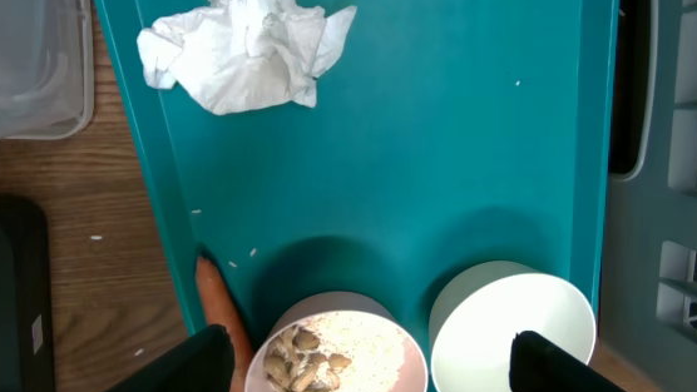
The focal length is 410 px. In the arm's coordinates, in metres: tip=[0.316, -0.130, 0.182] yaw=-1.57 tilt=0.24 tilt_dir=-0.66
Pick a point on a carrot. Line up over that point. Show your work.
Carrot: at (214, 296)
Where the gripper would land: (331, 179)
Gap right in the image: about -0.079 m
Gap up in the image: about -0.075 m
Image right, in the arm's axes = (cos(yaw), sin(yaw)) = (cos(-1.57), sin(-1.57)) = (0.001, -1.000)
Image up, in the arm's axes = (-sin(yaw), cos(yaw)) = (1.000, 0.001)
Move = gap right * image right + gap up * image up = -0.079 * (0.001, -1.000) + (-0.075) * (1.000, 0.001) = (-0.075, 0.079) m
New position = tip + move = (0.316, -0.130) + (-0.075, 0.079) = (0.241, -0.051) m
Length of the move = sqrt((-0.075)^2 + 0.079^2) = 0.109 m
Lined up before moving (within 0.02 m)? 0.109 >= 0.02, so no
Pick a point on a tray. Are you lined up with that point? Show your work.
Tray: at (360, 194)
Where the gripper would land: (331, 179)
Gap right in the image: about 0.019 m
Gap up in the image: about -0.011 m
Image right, in the arm's axes = (cos(yaw), sin(yaw)) = (cos(-1.57), sin(-1.57)) = (0.001, -1.000)
Image up, in the arm's axes = (-sin(yaw), cos(yaw)) = (1.000, 0.001)
Move = gap right * image right + gap up * image up = 0.019 * (0.001, -1.000) + (-0.011) * (1.000, 0.001) = (-0.011, -0.019) m
New position = tip + move = (0.316, -0.130) + (-0.011, -0.019) = (0.305, -0.149) m
Length of the move = sqrt((-0.011)^2 + (-0.019)^2) = 0.022 m
Lined up (within 0.02 m)? 0.022 >= 0.02, so no
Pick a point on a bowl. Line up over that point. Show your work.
Bowl: at (502, 299)
Where the gripper would land: (331, 179)
Gap right in the image: about 0.121 m
Gap up in the image: about -0.087 m
Image right, in the arm's axes = (cos(yaw), sin(yaw)) = (cos(-1.57), sin(-1.57)) = (0.001, -1.000)
Image up, in the arm's axes = (-sin(yaw), cos(yaw)) = (1.000, 0.001)
Move = gap right * image right + gap up * image up = 0.121 * (0.001, -1.000) + (-0.087) * (1.000, 0.001) = (-0.087, -0.121) m
New position = tip + move = (0.316, -0.130) + (-0.087, -0.121) = (0.229, -0.251) m
Length of the move = sqrt((-0.087)^2 + (-0.121)^2) = 0.149 m
Lined up before moving (within 0.02 m)? 0.149 >= 0.02, so no
